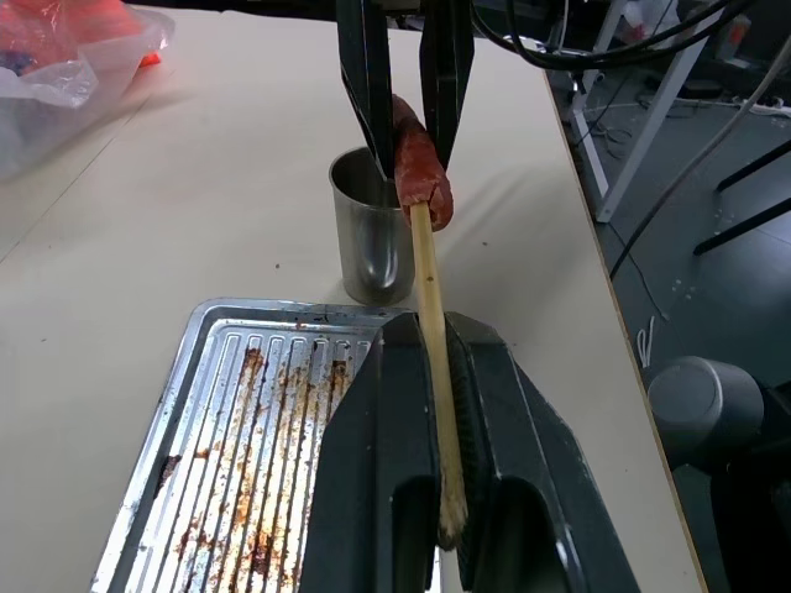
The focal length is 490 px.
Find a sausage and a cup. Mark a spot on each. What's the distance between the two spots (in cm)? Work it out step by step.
Sausage: pixel (422, 179), depth ≈ 12.5 cm
Cup: pixel (375, 235), depth ≈ 26.6 cm
Gap across the image ≈ 1.6 cm
Depth gap = 26.6 - 12.5 = 14.1 cm
Total distance = √(gap across the image² + depth gap²) = √(1.6² + 14.1²) = 14.2 cm
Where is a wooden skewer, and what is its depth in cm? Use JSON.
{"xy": [427, 281], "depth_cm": 9.7}
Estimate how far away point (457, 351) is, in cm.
7.7
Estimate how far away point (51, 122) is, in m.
0.396
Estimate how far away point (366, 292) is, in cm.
30.4
